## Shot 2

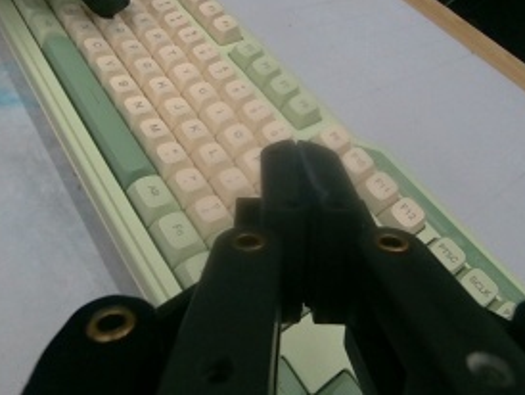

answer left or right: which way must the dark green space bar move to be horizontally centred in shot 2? right
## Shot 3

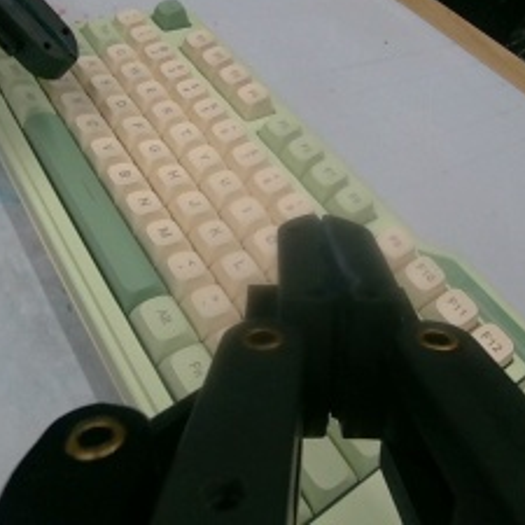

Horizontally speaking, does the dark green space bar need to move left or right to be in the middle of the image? right
